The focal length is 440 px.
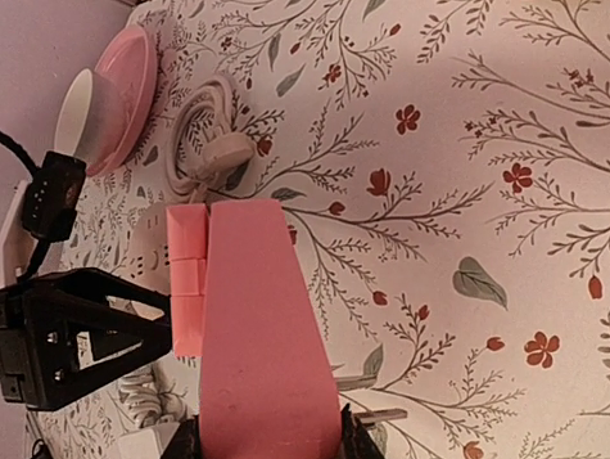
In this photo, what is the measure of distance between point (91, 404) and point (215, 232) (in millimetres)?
440

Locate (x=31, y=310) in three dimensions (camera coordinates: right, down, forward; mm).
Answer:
(-136, 42, 187)

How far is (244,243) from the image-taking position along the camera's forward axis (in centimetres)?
14.7

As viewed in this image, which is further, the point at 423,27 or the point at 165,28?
the point at 165,28

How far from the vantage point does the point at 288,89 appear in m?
0.308

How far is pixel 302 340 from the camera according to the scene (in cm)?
10.6

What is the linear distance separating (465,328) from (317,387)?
0.135 metres

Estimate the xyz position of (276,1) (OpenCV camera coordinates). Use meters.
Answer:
(-0.021, -0.189, 0.332)

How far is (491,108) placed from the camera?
20.7cm

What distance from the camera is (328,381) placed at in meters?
0.094

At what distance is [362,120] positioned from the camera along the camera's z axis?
26.1 centimetres

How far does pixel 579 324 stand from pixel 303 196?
183mm

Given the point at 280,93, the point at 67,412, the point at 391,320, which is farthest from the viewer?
the point at 67,412

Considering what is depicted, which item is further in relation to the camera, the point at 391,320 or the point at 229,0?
the point at 229,0

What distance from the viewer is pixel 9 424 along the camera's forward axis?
646 millimetres

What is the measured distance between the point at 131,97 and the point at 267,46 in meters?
0.204

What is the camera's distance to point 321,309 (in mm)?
263

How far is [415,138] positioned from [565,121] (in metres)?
0.084

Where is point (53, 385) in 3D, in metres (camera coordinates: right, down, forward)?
(-0.128, 0.082, 0.191)

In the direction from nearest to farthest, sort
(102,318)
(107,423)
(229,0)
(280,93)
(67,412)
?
1. (102,318)
2. (280,93)
3. (229,0)
4. (107,423)
5. (67,412)

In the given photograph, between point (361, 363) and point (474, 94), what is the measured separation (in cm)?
15.8

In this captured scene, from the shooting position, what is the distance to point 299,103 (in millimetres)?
298

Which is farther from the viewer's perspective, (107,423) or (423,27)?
(107,423)
